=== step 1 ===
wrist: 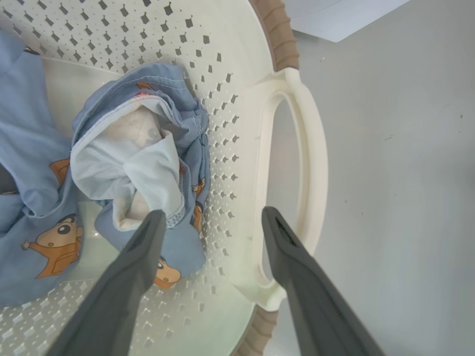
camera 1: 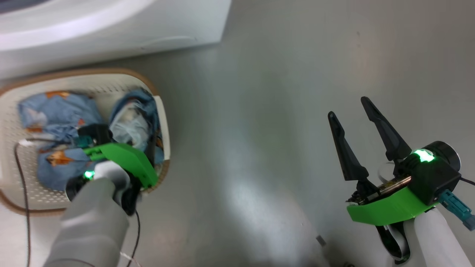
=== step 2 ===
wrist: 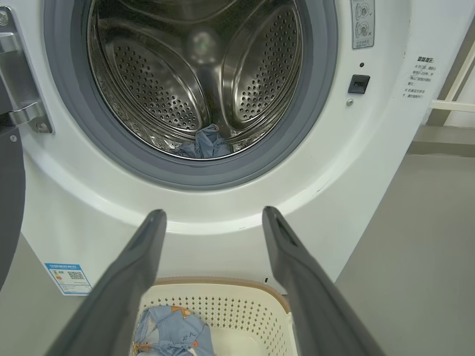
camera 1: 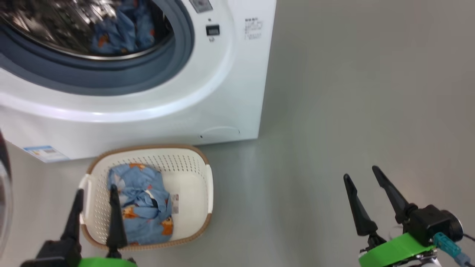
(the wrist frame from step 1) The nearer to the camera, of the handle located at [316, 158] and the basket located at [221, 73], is the handle.
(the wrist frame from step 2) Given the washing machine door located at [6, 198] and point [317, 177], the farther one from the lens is point [317, 177].
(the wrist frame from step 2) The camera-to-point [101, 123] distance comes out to 30.4 centimetres.
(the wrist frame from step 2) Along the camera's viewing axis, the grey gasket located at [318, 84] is 29.7 centimetres out.
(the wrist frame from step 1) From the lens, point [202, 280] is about 15.8 centimetres away.
